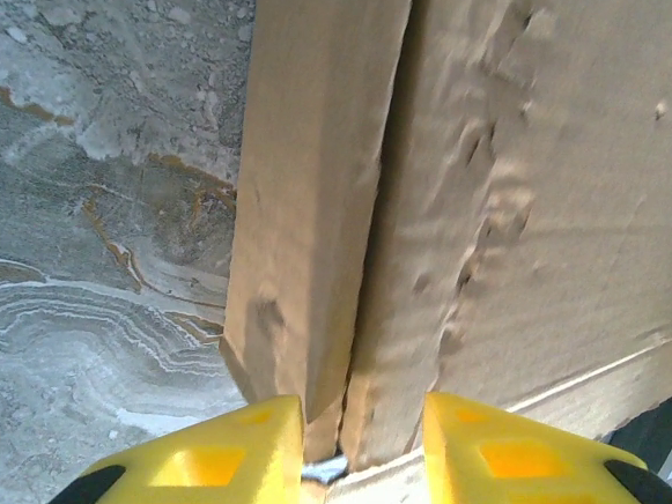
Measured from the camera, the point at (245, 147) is 0.114 m away.
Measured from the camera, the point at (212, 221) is 0.123 m away.
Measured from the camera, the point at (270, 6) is 0.099 m away.
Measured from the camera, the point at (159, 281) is 0.122 m away.
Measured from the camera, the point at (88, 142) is 0.101 m away.
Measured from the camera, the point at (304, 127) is 0.086 m away.
